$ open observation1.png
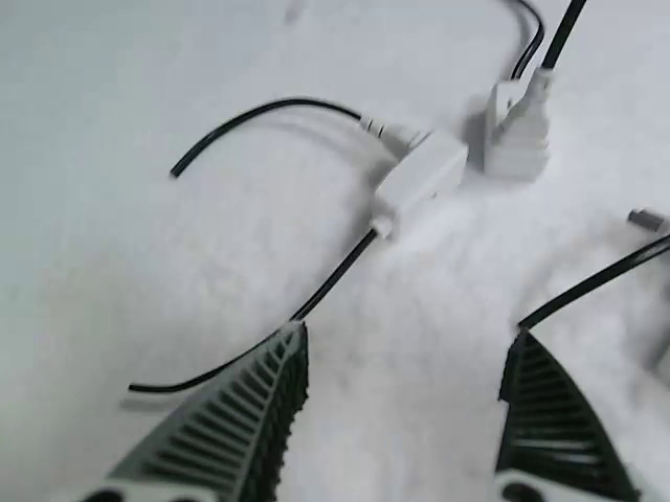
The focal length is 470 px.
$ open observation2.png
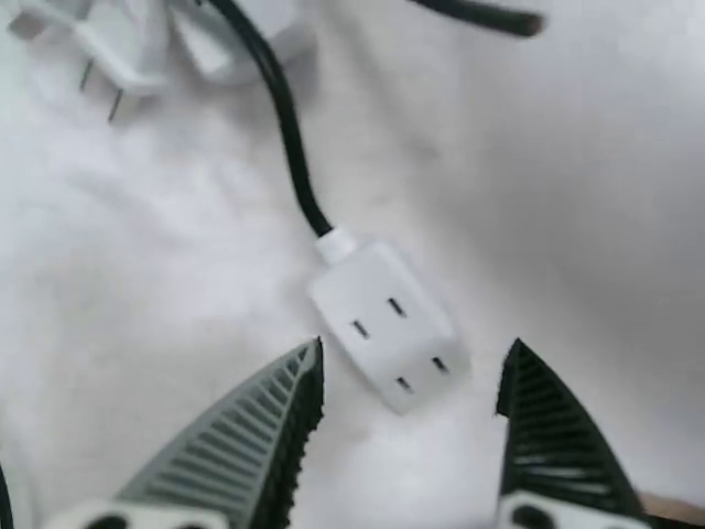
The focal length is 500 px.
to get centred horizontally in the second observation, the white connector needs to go right.
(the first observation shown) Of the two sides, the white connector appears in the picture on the right.
